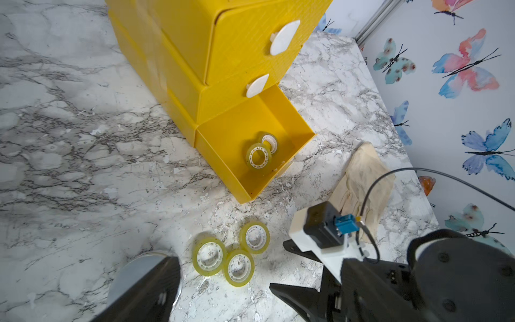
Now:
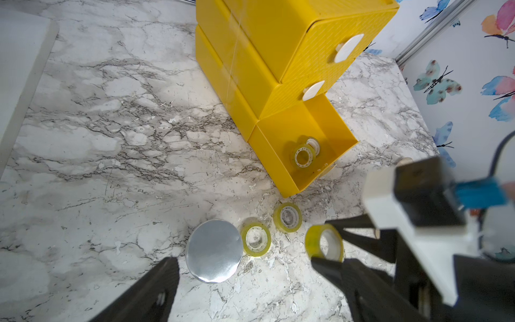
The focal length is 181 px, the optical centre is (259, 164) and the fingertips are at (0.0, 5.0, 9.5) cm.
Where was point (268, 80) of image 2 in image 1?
[193, 82]
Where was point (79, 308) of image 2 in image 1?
out of view
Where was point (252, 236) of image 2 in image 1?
[207, 252]
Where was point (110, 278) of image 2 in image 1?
out of view
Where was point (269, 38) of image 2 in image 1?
[181, 30]
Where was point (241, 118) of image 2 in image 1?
[182, 122]
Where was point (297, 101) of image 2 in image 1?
[243, 98]
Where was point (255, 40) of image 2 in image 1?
[168, 32]
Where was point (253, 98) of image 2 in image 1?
[185, 100]
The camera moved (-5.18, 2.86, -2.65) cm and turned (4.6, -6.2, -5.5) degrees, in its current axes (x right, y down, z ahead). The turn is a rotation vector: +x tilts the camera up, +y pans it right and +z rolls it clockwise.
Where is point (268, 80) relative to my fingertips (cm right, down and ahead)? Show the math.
Same point in image 1: (193, 82)
Lens distortion: small
Without the rotation = (193, 82) rotated by (-4.6, 6.2, 5.5) degrees = (223, 96)
Parallax in x = 223 - 268 = -45 px
Pixels from centre = 223 - 259 = -36 px
Depth = (focal length * move right - pixels from centre * move ahead) / parallax = (181 * (-5.18) - (-36) * (-2.65)) / (-45) = (-937.58 - 95.4) / (-45) = -1032.98 / (-45) = 23.0 cm
Right of the camera: about 1.1 cm
Down from the camera: about -9.9 cm
Offset = (right, down, depth) - fingertips = (1.1, -9.9, 23.0) - (0.0, 5.0, 9.5) = (1.1, -14.9, 13.5) cm
Between the fingers? no
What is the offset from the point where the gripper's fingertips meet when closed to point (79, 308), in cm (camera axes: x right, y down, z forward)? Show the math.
Same point in image 1: out of view, so can't triangulate
Depth: about 20.7 cm
Right of the camera: about -20.8 cm
Down from the camera: about 15.5 cm
Offset = (right, down, depth) - fingertips = (-20.8, 15.5, 20.7) - (0.0, 5.0, 9.5) = (-20.8, 10.5, 11.2) cm
Between the fingers? no
